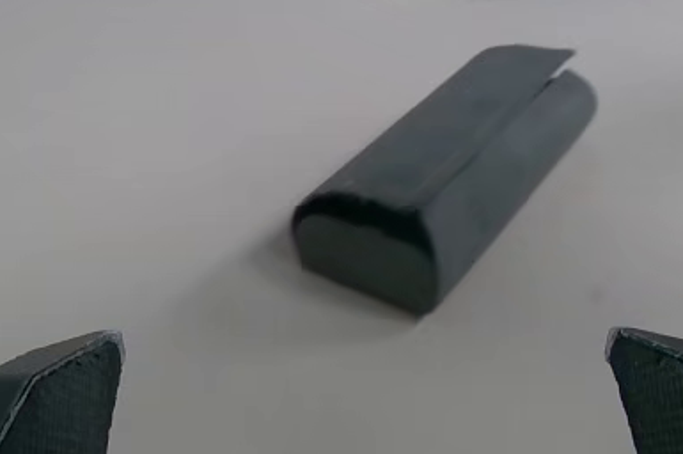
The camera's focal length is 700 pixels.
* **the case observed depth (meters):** 0.233
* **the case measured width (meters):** 0.058
